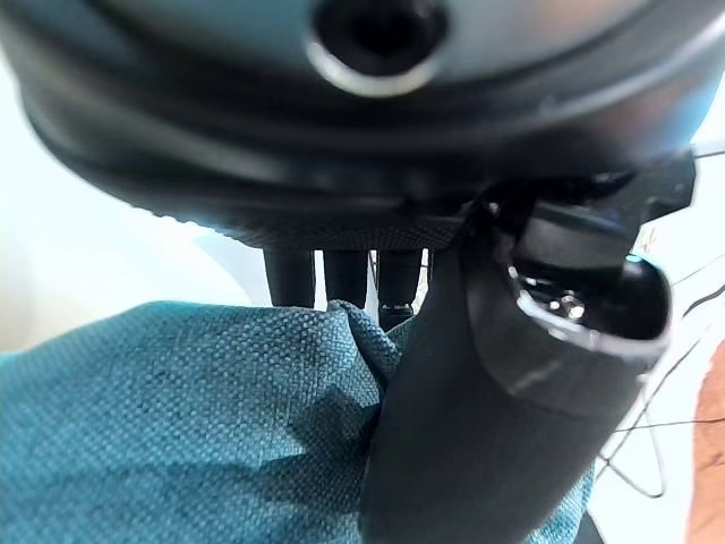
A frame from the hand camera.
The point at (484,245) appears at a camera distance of 6.4 cm.
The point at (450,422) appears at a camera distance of 7.3 cm.
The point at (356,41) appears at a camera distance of 4.7 cm.
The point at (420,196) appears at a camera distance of 6.3 cm.
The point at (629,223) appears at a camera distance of 6.1 cm.
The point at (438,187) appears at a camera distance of 6.2 cm.
